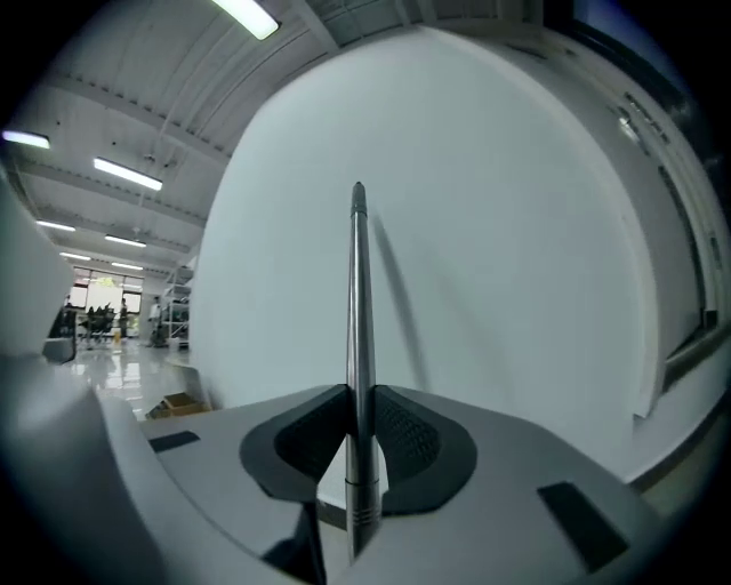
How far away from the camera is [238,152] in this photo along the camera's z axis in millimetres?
778
